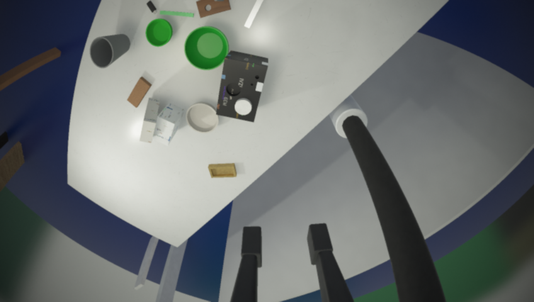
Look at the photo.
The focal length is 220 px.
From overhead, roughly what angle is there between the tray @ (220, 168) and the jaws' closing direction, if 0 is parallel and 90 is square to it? 3 degrees
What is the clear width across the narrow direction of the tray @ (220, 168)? 31 mm
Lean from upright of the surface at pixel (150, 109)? 0 degrees
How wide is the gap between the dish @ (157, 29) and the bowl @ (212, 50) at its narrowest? 43 mm
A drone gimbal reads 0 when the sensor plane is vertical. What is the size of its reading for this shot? 53 degrees
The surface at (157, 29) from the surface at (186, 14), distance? 79 mm
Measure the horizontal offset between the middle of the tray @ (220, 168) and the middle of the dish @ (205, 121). 190 mm
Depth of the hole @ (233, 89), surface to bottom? 11 mm
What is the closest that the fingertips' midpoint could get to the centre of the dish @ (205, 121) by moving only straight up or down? 234 mm
